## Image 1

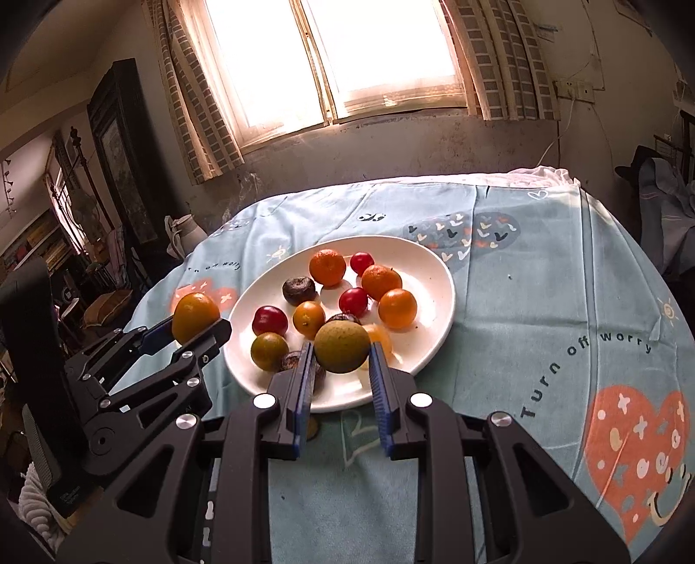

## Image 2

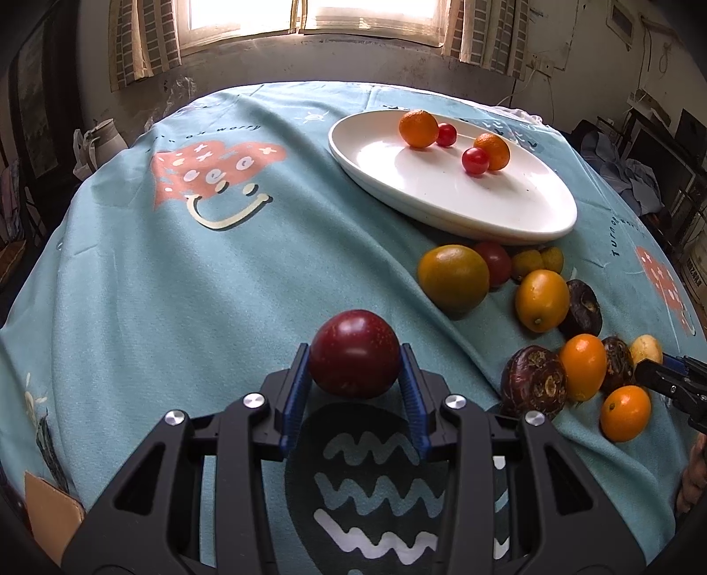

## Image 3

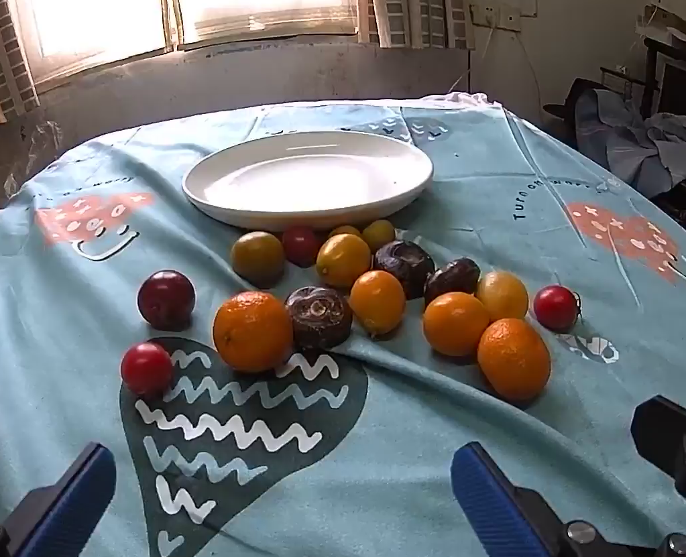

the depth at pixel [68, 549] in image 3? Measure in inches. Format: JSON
{"result_in": 2.4}
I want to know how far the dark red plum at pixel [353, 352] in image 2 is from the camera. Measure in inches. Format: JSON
{"result_in": 3.9}
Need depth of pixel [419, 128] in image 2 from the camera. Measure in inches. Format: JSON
{"result_in": 10.1}
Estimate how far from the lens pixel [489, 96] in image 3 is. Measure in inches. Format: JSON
{"result_in": 49.3}
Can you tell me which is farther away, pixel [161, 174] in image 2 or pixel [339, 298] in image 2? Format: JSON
{"result": "pixel [161, 174] in image 2"}
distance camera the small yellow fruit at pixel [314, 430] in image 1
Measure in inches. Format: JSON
{"result_in": 7.7}
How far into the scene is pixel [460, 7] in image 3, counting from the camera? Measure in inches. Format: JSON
{"result_in": 37.8}
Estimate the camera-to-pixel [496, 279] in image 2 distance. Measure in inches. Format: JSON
{"result_in": 6.1}
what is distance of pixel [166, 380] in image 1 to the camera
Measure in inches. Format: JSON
{"result_in": 4.4}
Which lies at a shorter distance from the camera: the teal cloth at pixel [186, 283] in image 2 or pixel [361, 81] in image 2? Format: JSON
{"result": "teal cloth at pixel [186, 283] in image 2"}
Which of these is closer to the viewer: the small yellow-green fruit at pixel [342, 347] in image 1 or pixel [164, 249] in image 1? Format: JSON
{"result": "small yellow-green fruit at pixel [342, 347] in image 1"}
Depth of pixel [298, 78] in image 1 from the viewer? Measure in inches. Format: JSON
{"result_in": 33.6}
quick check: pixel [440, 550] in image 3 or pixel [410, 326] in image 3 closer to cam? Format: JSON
{"result": "pixel [440, 550] in image 3"}
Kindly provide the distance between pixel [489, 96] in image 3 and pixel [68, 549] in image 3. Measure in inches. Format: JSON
{"result_in": 58.6}
